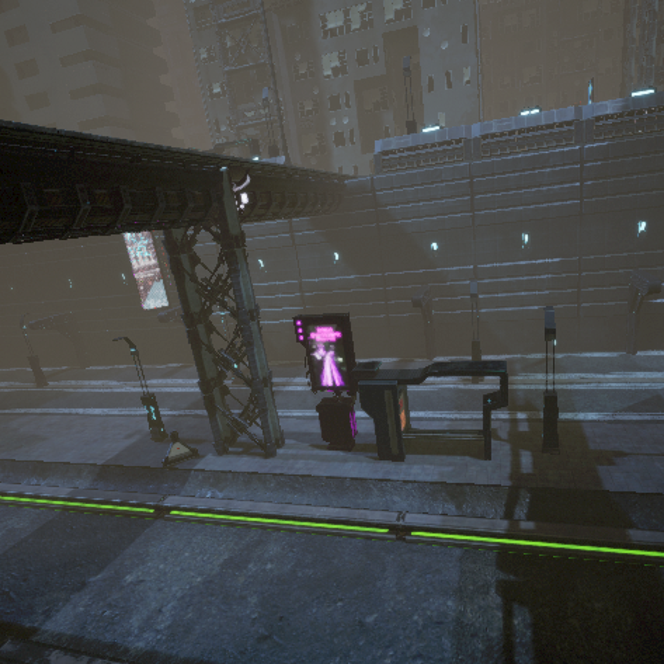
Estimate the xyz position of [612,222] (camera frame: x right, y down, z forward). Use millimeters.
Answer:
(15993, -6175, 24469)

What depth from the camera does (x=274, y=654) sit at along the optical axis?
11.7 meters

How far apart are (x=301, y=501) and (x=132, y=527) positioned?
271 inches

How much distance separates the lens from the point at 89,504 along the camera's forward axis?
66.5 ft

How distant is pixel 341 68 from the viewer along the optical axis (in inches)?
1612

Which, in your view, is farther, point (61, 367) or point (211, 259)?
point (61, 367)

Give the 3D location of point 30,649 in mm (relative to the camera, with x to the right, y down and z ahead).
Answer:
(-8097, 8626, 12519)

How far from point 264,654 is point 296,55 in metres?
44.8

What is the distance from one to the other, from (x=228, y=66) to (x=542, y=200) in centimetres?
3107

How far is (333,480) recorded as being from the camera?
17.7m

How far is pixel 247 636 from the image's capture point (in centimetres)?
1242

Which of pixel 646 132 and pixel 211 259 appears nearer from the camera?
pixel 646 132

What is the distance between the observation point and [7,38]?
5203 cm

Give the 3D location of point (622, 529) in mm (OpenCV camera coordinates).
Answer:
(8940, 6088, 12717)

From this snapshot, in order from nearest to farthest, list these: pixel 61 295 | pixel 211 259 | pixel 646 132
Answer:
pixel 646 132 → pixel 211 259 → pixel 61 295

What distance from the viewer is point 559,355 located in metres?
26.8

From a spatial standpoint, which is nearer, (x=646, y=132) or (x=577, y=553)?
(x=577, y=553)

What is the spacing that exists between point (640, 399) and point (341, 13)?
127 feet

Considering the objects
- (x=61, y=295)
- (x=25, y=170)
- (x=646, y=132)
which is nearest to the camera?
(x=25, y=170)

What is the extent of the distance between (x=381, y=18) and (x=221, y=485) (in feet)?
128

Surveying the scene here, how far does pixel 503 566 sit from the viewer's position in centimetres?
1311

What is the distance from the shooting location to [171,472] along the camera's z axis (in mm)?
20560

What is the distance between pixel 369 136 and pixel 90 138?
119ft
